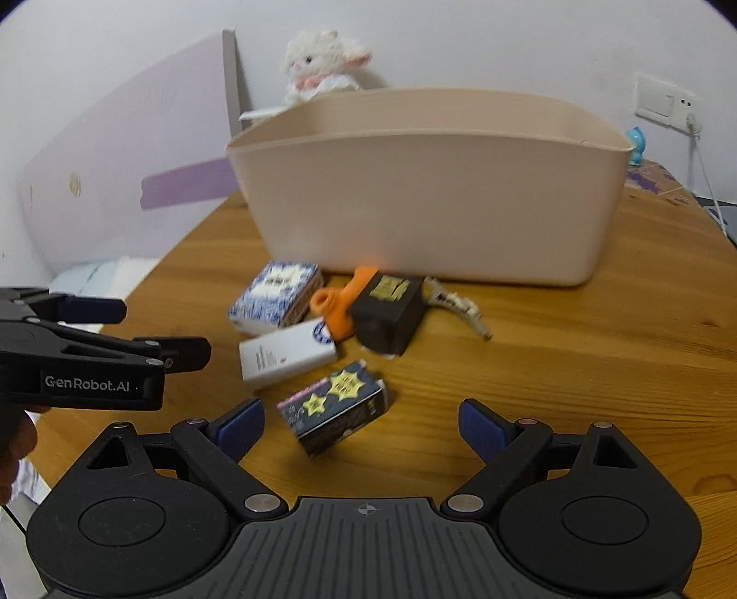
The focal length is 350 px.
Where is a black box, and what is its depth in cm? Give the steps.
Pixel: (326, 413)
Edge pixels: (293, 431), (381, 380)
Size in pixels = √((381 - 293)² + (431 - 380)²) = 102 px
Real size ≈ 5.1 cm
Depth = focal length · real size / size in pixels = 350 · 5.1 / 102 = 17.5 cm
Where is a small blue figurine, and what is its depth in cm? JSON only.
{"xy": [635, 134], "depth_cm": 38.3}
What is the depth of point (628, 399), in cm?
16.3
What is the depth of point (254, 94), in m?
0.596
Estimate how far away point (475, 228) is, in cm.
20.5
